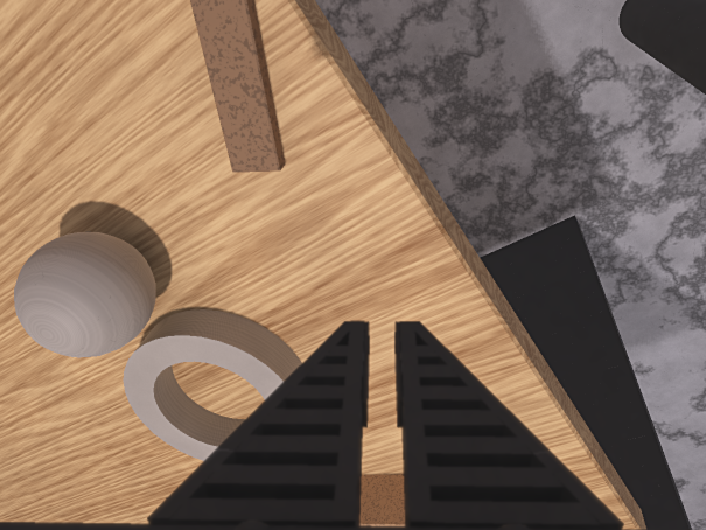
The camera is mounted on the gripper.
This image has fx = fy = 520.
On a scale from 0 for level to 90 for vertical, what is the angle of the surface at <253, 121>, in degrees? 0°
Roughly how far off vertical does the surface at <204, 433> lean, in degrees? 0°
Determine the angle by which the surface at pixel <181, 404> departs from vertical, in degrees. 0°
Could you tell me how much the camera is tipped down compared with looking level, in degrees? 55°
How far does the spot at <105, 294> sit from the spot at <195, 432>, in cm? 14 centimetres
